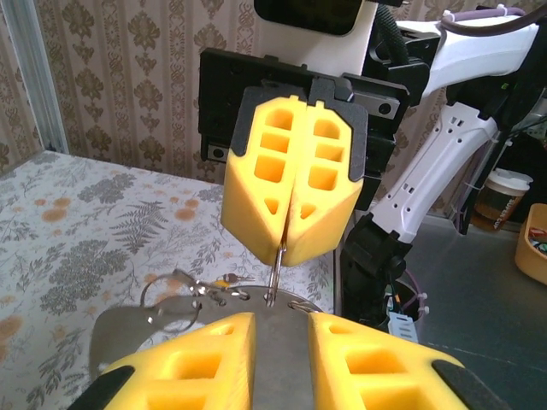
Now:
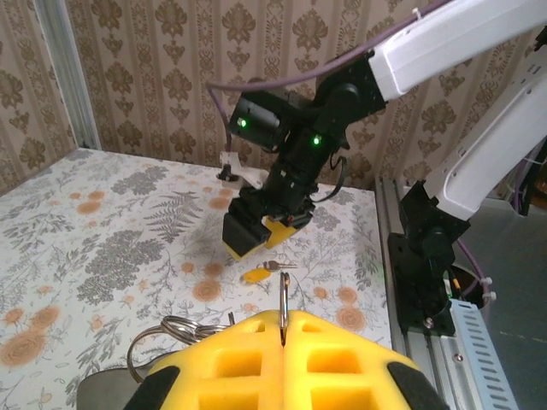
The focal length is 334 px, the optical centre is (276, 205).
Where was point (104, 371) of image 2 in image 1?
[65, 379]
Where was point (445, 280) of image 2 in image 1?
[388, 294]
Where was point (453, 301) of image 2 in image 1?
[392, 315]
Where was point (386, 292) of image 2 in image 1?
[334, 305]
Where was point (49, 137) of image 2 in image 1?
[14, 139]
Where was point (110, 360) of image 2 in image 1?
[71, 370]
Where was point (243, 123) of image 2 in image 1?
moved
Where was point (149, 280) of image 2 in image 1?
[113, 291]
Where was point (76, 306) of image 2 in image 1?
[39, 316]
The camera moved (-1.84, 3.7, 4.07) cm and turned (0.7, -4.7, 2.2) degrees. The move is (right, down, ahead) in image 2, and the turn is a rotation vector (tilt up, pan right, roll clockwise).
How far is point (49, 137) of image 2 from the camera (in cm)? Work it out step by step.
In image 1: (14, 139)
Lens distortion: small
Without the rotation = (14, 139) rotated by (-0.7, 4.7, -2.2) degrees = (54, 156)
Disparity in y = 156 − 137 = 19 px
Pixels from centre = 156 − 205 = -49 px
Depth = (focal length × move down − pixels from centre × move ahead) ÷ disparity = (334 × 3.7 − (-49) × 4.07) ÷ 19 = (1235.8 − (-199.43)) ÷ 19 = 1435.23 ÷ 19 = 75.5 cm
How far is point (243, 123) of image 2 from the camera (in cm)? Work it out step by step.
In image 1: it moved, so can't triangulate
Depth ≈ 37.2 cm
